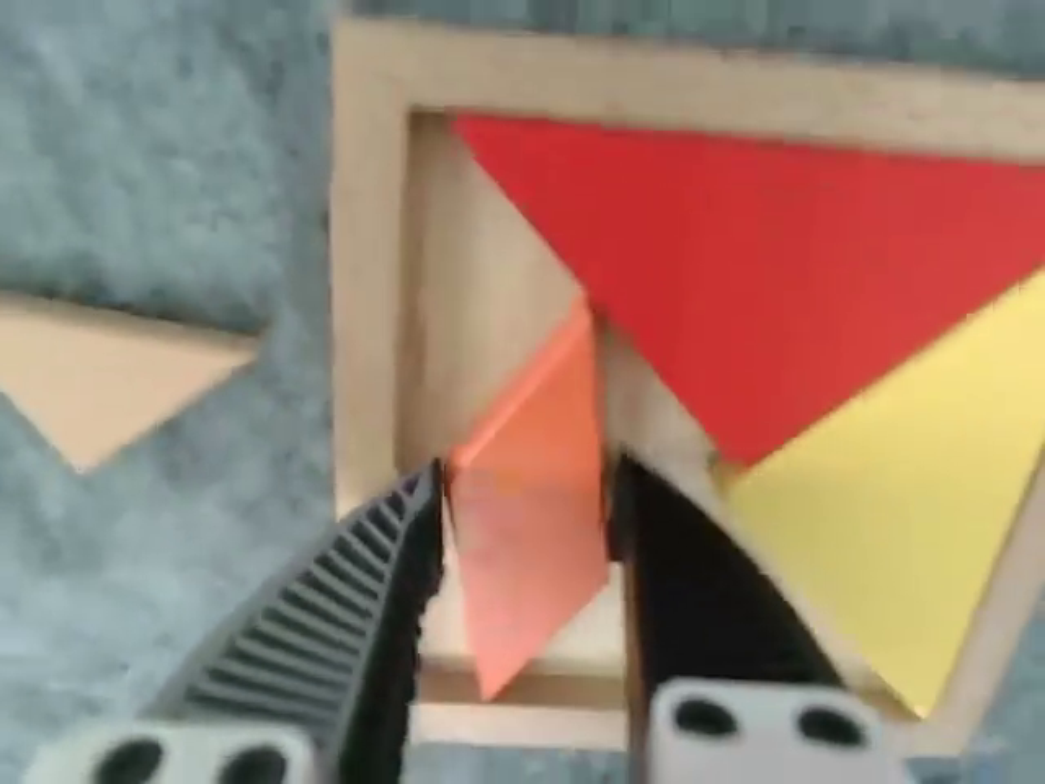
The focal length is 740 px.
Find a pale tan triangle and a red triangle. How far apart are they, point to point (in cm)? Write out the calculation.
Pale tan triangle: at (95, 376), depth ≈ 11.2 cm
Red triangle: at (774, 273), depth ≈ 11.0 cm
Offset in the image plane ≈ 10.3 cm
Depth offset = 11.2 − 11.0 = 0.2 cm
Total distance = √(offset in the image plane² + depth offset²) = √(10.3² + 0.2²) = 10.3 cm
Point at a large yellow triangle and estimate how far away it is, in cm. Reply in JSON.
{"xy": [884, 510], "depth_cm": 12.6}
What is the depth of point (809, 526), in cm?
12.7
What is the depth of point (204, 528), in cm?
13.2
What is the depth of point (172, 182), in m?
0.109
